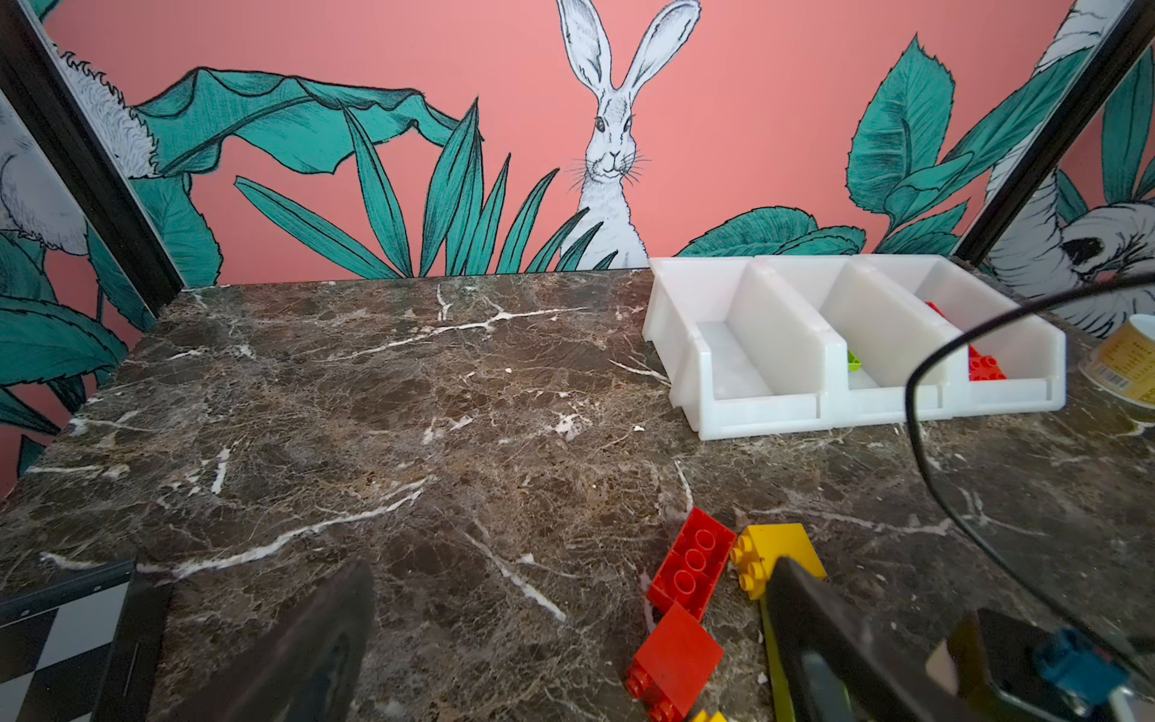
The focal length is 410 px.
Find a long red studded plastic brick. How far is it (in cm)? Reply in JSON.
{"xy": [692, 570], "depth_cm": 24.8}
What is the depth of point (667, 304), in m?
0.388
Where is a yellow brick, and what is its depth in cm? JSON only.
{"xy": [764, 543], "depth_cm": 25.9}
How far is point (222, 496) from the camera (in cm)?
28.9
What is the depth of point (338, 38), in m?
0.388
